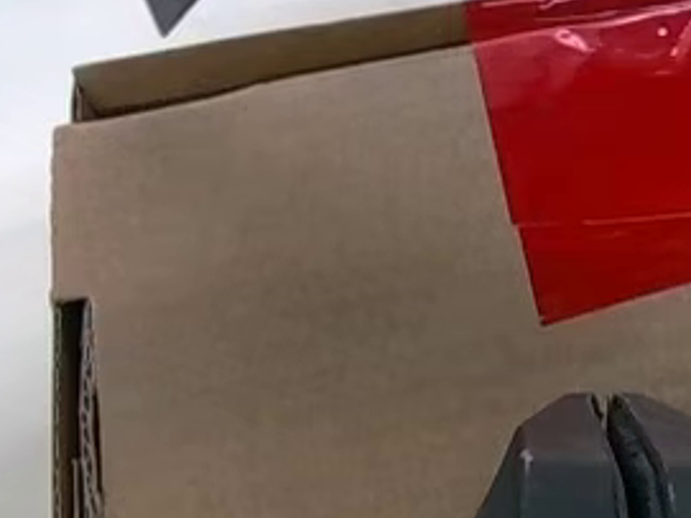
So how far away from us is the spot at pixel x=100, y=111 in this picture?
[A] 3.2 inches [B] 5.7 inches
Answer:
[B] 5.7 inches
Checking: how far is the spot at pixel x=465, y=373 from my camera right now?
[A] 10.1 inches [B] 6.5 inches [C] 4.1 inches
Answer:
[C] 4.1 inches
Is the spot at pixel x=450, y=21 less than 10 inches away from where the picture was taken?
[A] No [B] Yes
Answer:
[B] Yes
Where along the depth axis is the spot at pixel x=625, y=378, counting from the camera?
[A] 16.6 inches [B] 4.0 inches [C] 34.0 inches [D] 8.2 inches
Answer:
[B] 4.0 inches
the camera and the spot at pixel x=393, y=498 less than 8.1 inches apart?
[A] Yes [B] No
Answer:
[A] Yes
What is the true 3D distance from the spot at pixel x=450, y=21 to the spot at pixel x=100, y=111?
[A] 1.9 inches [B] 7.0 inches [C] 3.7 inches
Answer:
[A] 1.9 inches
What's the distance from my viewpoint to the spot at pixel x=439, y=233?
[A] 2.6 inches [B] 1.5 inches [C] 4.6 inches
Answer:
[C] 4.6 inches
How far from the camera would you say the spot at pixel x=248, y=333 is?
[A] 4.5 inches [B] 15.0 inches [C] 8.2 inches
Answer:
[A] 4.5 inches
